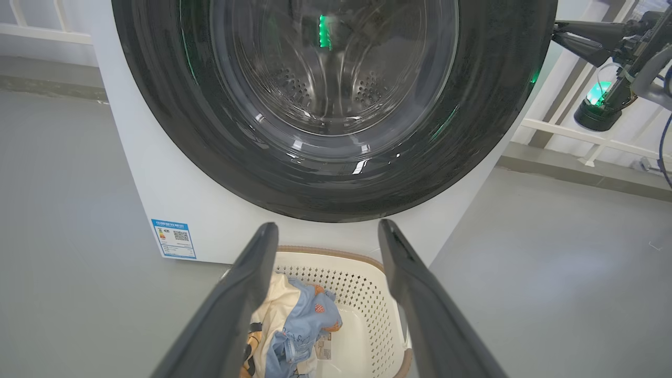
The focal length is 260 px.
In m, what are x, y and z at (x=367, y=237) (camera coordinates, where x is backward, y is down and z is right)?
(-0.504, 0.103, 0.065)

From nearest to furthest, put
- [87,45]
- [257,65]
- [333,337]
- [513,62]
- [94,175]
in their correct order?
[513,62], [257,65], [333,337], [94,175], [87,45]

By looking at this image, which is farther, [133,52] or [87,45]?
[87,45]

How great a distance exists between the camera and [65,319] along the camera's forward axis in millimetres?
415

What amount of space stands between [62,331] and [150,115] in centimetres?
38.8

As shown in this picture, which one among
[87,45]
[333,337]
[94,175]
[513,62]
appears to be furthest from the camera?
[87,45]

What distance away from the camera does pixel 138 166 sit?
1.296ft

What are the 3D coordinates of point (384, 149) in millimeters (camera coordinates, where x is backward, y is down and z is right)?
(-393, -53, 76)

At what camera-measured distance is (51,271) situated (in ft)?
1.548

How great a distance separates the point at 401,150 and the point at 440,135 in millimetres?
56

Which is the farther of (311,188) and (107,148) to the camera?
(107,148)

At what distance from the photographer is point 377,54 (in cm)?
35.1

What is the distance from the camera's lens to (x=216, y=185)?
42.1 centimetres

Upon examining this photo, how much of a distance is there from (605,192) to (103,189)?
1.918 meters

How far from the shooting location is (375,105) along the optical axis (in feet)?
1.296

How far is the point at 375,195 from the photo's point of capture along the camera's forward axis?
39.0cm

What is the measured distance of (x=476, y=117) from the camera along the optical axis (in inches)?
12.57

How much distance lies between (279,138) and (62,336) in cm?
47.3

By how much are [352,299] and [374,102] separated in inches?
14.91

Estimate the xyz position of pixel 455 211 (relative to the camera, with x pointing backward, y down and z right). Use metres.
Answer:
(-0.467, 0.048, 0.220)

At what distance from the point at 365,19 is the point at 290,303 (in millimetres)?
415

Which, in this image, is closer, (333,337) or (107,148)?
(333,337)

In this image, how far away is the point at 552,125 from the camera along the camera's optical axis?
1.146m
